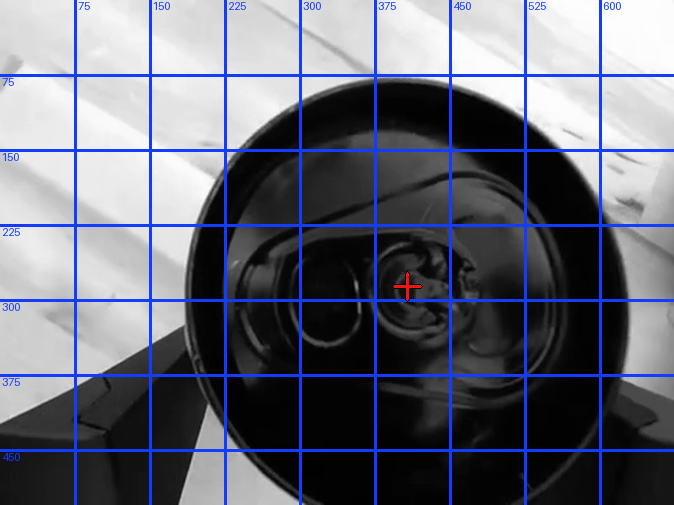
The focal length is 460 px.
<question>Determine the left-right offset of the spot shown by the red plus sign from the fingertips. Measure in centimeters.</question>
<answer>right by 0.9 centimeters</answer>
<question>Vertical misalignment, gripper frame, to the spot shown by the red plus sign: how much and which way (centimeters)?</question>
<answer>up by 2.1 centimeters</answer>
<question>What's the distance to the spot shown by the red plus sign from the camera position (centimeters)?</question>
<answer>about 8.4 centimeters</answer>
